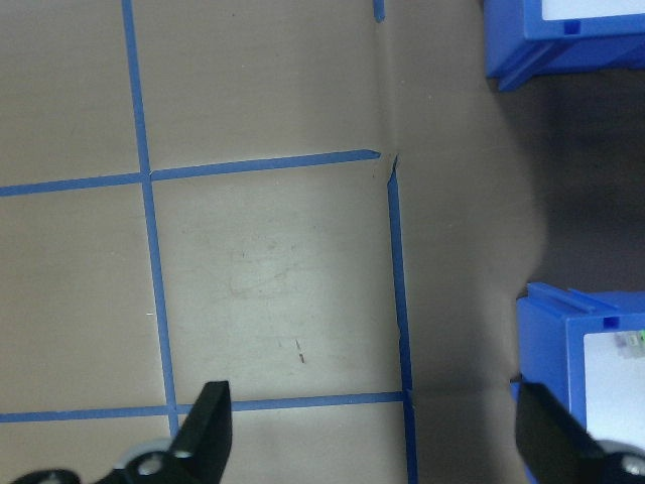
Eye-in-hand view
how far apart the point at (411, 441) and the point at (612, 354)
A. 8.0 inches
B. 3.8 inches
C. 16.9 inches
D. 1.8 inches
A.
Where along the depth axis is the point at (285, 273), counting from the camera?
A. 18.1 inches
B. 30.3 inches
A.
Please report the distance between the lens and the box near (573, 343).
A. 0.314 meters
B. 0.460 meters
A.
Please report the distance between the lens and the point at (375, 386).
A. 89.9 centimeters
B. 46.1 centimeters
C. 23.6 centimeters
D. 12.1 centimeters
B.
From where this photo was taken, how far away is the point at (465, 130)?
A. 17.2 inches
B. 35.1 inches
A.
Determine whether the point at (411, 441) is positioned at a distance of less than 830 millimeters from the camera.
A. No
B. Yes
B.
